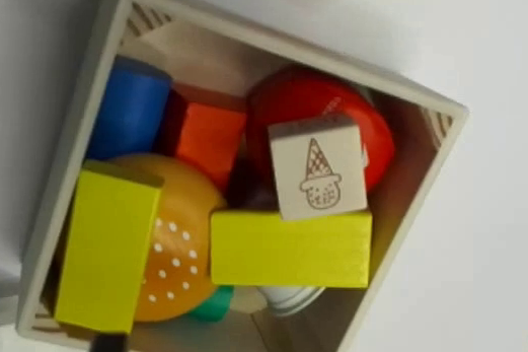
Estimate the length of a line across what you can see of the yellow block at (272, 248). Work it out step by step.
Real span ~ 6.1 cm
Opposite edges: (211, 247), (369, 250)
Span in pixels = sqrt((369 - 211)**2 + (250 - 247)**2) = 158 px
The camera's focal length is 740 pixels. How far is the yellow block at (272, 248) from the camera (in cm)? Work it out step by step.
Depth = focal length * real span / span in pixels = 740 * 6.1 / 158 = 28.6 cm
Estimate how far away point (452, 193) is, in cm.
36.0
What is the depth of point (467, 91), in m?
0.34
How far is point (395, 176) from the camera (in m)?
0.30
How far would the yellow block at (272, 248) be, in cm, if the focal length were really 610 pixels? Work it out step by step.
Depth = focal length * real span / span in pixels = 610 * 6.1 / 158 = 23.6 cm
